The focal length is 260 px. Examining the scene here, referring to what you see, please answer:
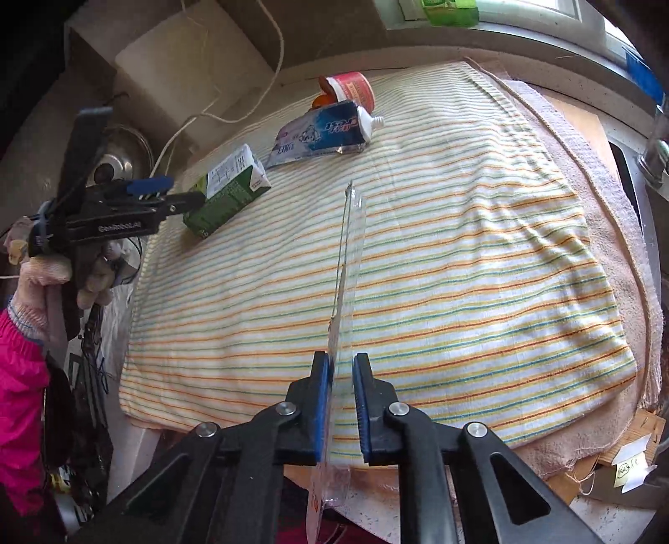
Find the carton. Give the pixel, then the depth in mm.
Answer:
[227, 188], 244 mm

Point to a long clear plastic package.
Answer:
(347, 250)

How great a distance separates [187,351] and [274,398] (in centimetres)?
12.9

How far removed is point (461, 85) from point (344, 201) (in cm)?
23.2

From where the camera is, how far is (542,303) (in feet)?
0.358

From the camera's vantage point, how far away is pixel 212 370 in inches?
7.98

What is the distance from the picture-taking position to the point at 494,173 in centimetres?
15.1

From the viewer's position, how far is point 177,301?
264 millimetres

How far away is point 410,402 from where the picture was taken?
12.4 cm

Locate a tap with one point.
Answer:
(655,146)

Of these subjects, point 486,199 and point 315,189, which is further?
point 315,189

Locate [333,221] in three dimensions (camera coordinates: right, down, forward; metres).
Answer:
(-0.003, -0.055, 0.199)

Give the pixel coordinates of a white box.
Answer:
(188,62)

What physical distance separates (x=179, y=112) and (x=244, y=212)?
14.58 inches

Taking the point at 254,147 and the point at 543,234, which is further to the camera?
the point at 254,147

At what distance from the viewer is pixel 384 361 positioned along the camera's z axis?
13.7 centimetres

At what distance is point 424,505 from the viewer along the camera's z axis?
4.0 cm

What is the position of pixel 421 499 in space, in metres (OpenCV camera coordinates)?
(0.019, 0.048, 0.042)

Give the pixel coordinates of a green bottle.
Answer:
(451,10)

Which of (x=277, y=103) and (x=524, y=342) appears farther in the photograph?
(x=277, y=103)

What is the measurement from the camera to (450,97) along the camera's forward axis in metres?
0.209

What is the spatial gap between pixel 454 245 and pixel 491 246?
0.080ft
